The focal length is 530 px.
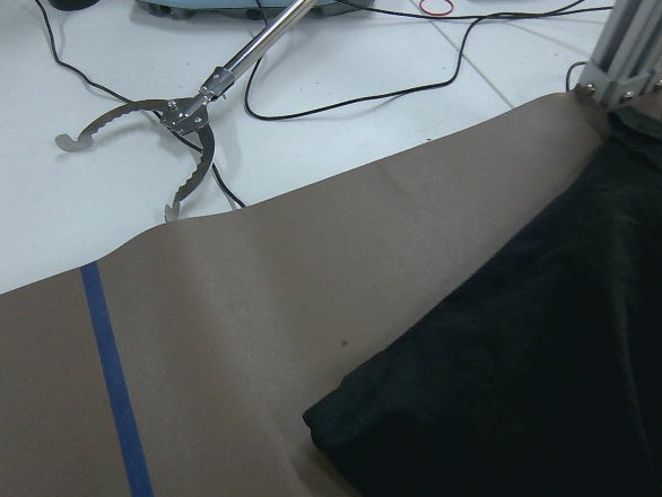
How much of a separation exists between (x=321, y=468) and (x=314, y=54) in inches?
18.89

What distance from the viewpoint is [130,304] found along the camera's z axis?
0.308 meters

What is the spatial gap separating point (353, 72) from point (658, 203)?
360mm

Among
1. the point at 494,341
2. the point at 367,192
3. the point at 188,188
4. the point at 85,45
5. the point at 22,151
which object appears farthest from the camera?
the point at 85,45

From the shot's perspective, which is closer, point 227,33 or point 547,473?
point 547,473

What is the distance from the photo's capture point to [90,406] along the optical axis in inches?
10.86

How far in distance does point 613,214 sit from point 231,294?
23.7 cm

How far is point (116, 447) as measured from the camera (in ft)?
0.863

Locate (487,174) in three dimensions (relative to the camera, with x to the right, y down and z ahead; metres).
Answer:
(0.106, -0.050, 0.356)

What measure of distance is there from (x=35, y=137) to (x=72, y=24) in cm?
19.6

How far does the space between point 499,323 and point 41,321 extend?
259 mm

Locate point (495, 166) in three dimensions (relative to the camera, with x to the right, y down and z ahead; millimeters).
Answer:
(113, -56, 360)

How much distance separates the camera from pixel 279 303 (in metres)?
0.306

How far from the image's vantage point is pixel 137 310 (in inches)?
12.06

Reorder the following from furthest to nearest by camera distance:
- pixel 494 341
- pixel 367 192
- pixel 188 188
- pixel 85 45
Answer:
pixel 85 45 → pixel 188 188 → pixel 367 192 → pixel 494 341

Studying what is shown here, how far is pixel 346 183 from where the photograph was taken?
35.5cm

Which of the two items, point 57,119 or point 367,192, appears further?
point 57,119

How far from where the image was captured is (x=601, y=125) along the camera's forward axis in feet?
1.237

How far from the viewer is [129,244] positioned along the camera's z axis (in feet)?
1.079

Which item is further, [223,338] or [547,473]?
[223,338]

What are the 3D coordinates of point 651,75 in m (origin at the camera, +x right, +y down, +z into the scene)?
(0.229, -0.124, 0.371)

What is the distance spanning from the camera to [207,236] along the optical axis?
33.2 cm

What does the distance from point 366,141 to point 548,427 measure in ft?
1.122
